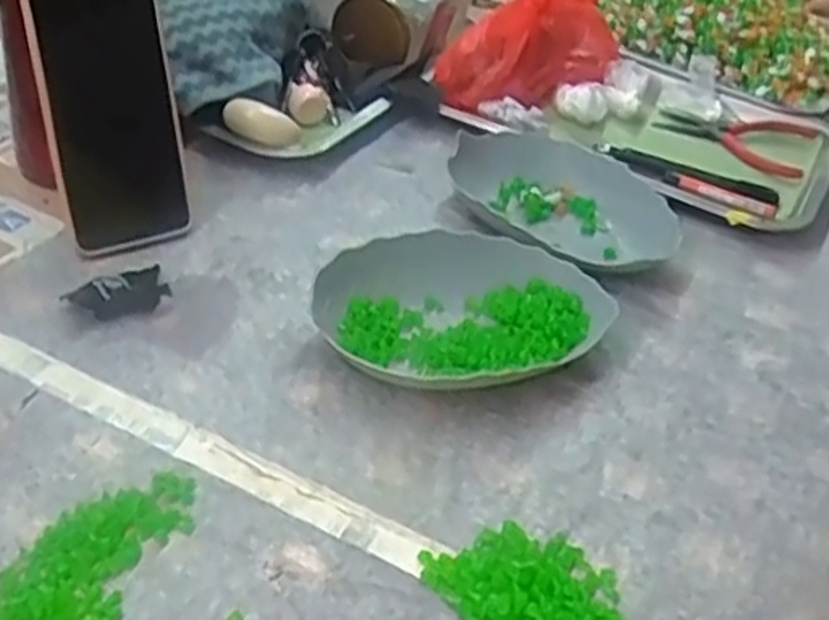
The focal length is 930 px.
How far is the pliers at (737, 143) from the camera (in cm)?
76.5
